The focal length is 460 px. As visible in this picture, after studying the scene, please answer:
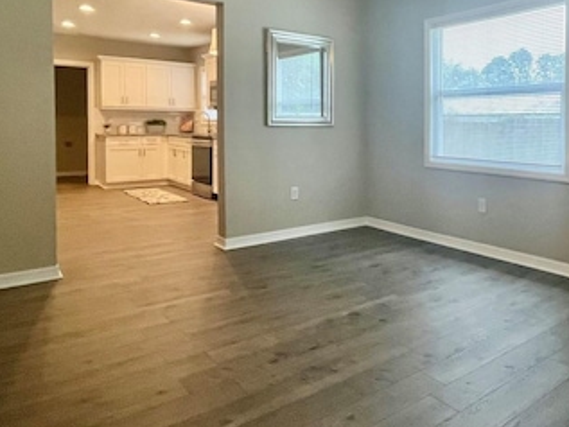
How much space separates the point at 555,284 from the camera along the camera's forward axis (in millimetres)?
2960

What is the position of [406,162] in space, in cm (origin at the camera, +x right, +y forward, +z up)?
(125, 448, 52)

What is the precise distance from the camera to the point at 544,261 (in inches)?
128

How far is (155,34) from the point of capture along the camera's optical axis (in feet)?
27.0

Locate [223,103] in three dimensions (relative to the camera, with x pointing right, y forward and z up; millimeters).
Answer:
(-500, 4214, 1009)

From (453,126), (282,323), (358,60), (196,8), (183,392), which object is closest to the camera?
(183,392)

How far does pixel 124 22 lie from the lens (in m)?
7.16

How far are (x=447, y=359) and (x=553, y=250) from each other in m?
1.62

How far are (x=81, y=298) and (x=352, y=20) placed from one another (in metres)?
3.46

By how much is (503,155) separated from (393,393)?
240 cm

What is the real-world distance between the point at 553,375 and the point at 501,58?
2.55 metres

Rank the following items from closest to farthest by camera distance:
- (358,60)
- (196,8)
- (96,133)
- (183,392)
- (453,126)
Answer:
(183,392)
(453,126)
(358,60)
(196,8)
(96,133)

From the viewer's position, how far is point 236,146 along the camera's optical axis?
4.32 m

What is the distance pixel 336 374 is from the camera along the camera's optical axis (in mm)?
2192

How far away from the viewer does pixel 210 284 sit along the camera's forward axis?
3513 millimetres

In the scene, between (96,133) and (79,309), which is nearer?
(79,309)

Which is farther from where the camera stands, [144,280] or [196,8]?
[196,8]

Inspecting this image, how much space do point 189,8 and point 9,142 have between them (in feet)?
10.8

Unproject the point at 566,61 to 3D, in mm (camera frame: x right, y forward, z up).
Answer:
(2031, 2837, 1083)

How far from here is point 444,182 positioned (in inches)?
161

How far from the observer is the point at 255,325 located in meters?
2.78

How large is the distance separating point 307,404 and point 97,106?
26.8 feet

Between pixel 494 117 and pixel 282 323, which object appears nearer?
pixel 282 323
